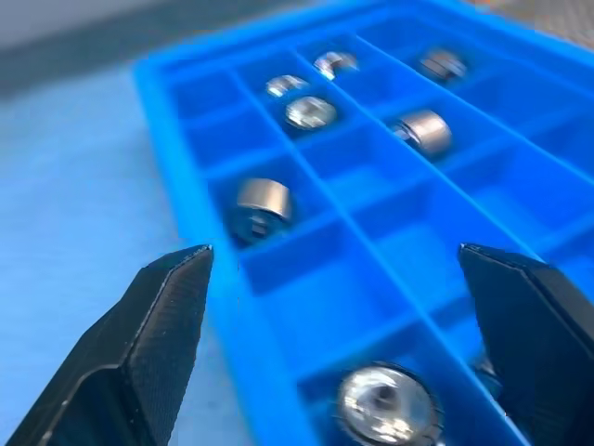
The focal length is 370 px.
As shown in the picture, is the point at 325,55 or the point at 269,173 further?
the point at 325,55

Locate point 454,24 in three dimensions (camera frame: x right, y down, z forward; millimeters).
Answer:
(110, -139, 253)

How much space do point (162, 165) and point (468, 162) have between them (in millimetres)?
146

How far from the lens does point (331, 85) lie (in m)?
0.236

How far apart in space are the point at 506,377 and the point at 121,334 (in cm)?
7.9

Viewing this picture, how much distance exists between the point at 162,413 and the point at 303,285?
4.36 inches

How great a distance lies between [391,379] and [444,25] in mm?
251

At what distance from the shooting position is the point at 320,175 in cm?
21.3

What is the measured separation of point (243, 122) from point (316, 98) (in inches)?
1.99

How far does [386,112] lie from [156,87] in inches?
5.51

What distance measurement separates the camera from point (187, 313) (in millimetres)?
81

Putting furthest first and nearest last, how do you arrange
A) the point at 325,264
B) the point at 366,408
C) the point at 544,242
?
the point at 325,264, the point at 544,242, the point at 366,408

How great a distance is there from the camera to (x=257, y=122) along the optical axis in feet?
0.779

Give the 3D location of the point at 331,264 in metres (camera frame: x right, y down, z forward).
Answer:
(0.017, 0.020, 0.177)

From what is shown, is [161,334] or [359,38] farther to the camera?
[359,38]

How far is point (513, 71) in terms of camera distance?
22.2cm

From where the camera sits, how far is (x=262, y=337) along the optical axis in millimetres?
102

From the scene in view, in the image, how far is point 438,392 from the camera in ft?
0.421

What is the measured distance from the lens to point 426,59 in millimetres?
254

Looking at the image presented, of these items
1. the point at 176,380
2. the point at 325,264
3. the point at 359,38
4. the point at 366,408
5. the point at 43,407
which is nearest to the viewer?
the point at 43,407

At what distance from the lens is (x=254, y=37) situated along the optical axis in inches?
10.26

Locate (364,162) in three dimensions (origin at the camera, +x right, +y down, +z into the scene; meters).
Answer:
(0.041, -0.037, 0.221)
